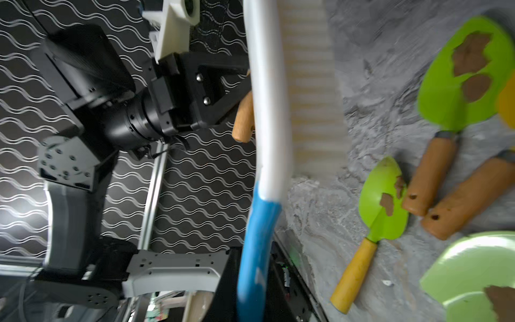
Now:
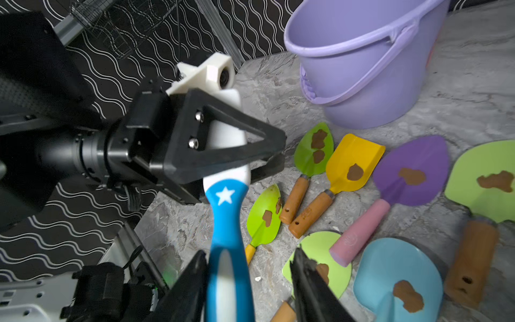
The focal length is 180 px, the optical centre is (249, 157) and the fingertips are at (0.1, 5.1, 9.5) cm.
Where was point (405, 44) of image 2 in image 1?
out of view
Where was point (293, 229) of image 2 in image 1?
[430, 227]
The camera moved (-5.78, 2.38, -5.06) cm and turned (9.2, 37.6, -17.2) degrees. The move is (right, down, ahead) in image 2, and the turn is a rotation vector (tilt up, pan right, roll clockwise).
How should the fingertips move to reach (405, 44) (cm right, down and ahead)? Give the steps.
In image 1: out of view, so can't triangulate
Depth ≈ 18.4 cm
Right of the camera ≈ 16.0 cm
Down from the camera ≈ -10.8 cm
Offset = (right, down, depth) - fingertips = (16.0, -10.8, 18.4) - (0.1, 5.1, 9.5) = (15.9, -15.9, 8.9) cm
Would closing now pinch that exact spot? no
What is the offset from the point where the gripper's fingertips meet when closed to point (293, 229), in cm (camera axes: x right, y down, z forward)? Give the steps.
In image 1: (430, 227)
Lens distortion: small
Corrected for the turn = (430, 227) rotated by (-9.2, -37.6, 17.2) degrees = (256, 263)
Disparity in x = 256 - 293 = -37 px
Pixels from centre = 256 - 249 = 7 px
Depth = (focal length × move right - pixels from centre × move ahead) / disparity = (180 × (-5.78) - 7 × (-5.06)) / (-37) = (-1040.4 - (-35.42)) / (-37) = -1004.98 / (-37) = 27.2 cm
Right of the camera ≈ 6.7 cm
Down from the camera ≈ 10.2 cm
Offset = (right, down, depth) - fingertips = (6.7, 10.2, 27.2) - (0.1, 5.1, 9.5) = (6.6, 5.1, 17.7) cm
Would closing now pinch that exact spot? no
